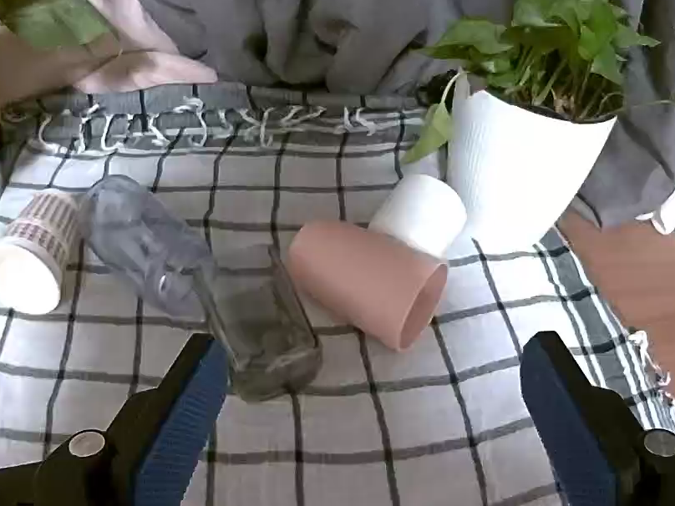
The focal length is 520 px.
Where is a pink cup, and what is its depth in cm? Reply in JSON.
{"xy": [373, 281], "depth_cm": 34.3}
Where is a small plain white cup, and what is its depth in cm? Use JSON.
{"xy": [424, 214], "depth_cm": 40.1}
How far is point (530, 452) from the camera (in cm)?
31.5
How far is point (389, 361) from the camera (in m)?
0.363
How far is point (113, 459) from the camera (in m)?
0.069
